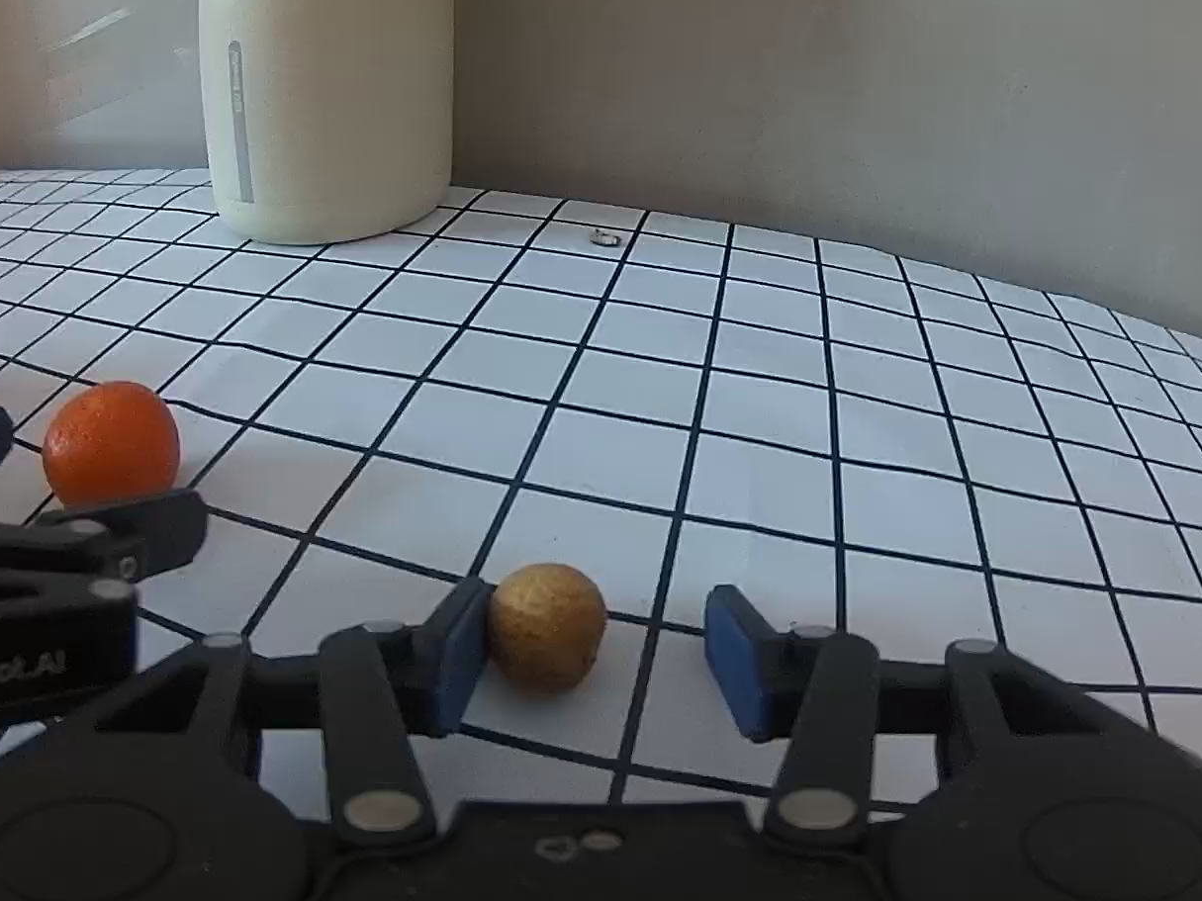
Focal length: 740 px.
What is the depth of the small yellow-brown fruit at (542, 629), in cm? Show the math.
Physical span ≈ 2.2 cm
Edge pixels: (489, 629), (603, 629)
Span in the image = 603 - 489 = 114 px
Distance = focal length × physical span / span in the image = 740 × 2.2 / 114 = 14.3 cm
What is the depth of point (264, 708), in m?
0.082
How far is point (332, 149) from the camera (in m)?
0.313
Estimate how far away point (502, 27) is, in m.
0.382
